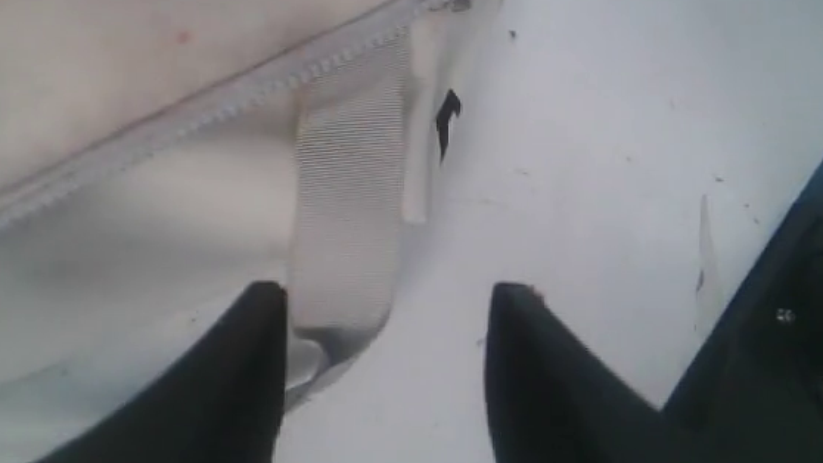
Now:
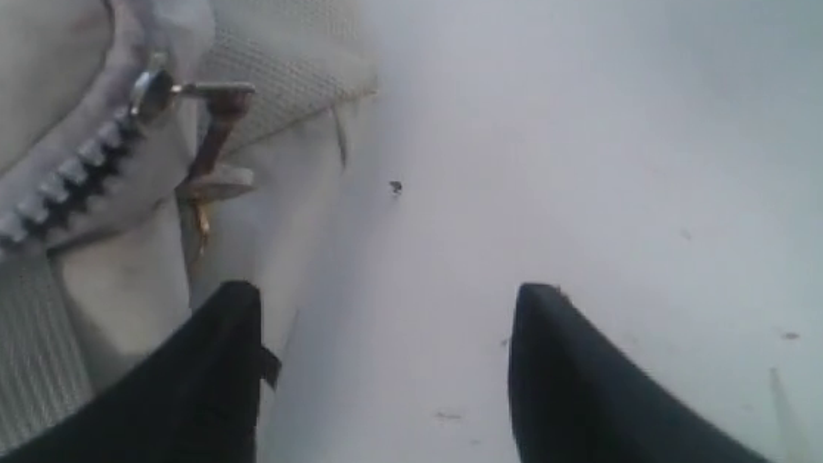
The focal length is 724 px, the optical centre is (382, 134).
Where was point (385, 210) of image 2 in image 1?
[502, 46]
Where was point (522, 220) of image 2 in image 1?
[579, 71]
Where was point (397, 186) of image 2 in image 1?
[513, 34]
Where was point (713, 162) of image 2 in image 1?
[697, 61]
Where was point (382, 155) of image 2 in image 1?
[503, 12]
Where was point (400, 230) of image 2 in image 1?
[509, 61]
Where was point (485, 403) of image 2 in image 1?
[545, 173]
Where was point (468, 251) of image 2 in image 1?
[546, 83]
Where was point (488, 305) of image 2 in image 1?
[554, 118]
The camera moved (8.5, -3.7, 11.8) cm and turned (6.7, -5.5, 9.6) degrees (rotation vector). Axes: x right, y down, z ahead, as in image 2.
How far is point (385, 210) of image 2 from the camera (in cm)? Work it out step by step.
In image 1: (502, 46)
Lens distortion: small
With the camera's turn undone = (502, 46) rotated by (-6.7, 5.5, -9.6) degrees = (564, 105)
Shift in x = 564 - 385 = 179 px
Pixels from centre = 564 - 382 = 182 px
Depth = (focal length * move right - pixels from centre * move ahead) / shift = (724 * 8.5 - 182 * 11.8) / 179 = (6154 - 2147.6) / 179 = 4006.4 / 179 = 22.4 cm
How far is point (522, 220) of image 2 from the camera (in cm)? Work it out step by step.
In image 1: (579, 71)
Lens distortion: small
With the camera's turn undone = (579, 71) rotated by (-6.7, 5.5, -9.6) degrees = (648, 116)
Shift in x = 648 - 522 = 126 px
Pixels from centre = 648 - 382 = 266 px
Depth = (focal length * move right - pixels from centre * move ahead) / shift = (724 * 8.5 - 266 * 11.8) / 126 = (6154 - 3138.8) / 126 = 3015.2 / 126 = 23.9 cm
